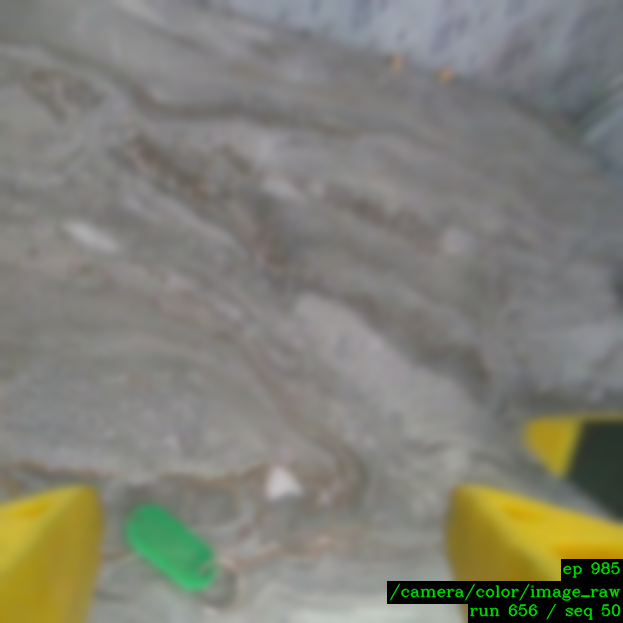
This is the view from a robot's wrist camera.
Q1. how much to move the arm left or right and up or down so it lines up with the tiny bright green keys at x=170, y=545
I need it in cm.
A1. Needs 4.8 cm to the left and 12.9 cm down to point at the tiny bright green keys at x=170, y=545.

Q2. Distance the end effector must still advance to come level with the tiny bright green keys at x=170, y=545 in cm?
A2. About 10.4 cm along the axis.

